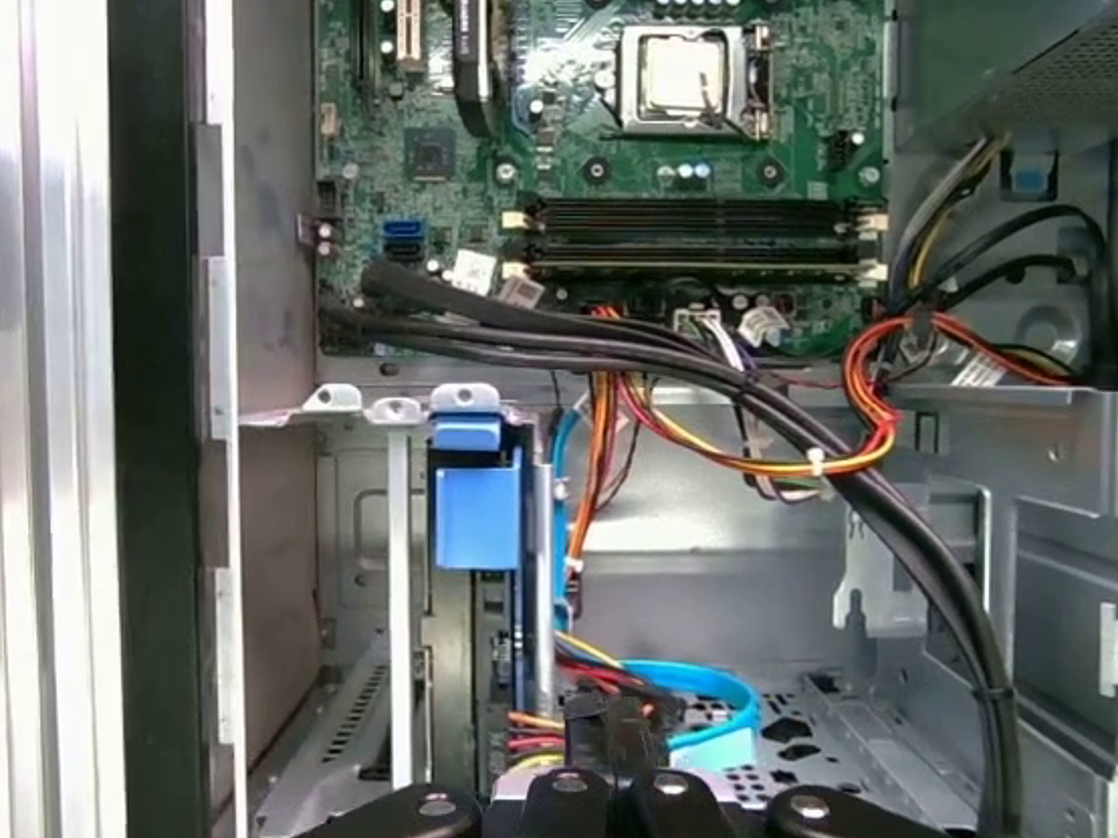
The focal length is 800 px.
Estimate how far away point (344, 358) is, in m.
0.352
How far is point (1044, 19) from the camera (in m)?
0.248
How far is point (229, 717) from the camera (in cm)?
19.8
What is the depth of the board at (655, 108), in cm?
34.6
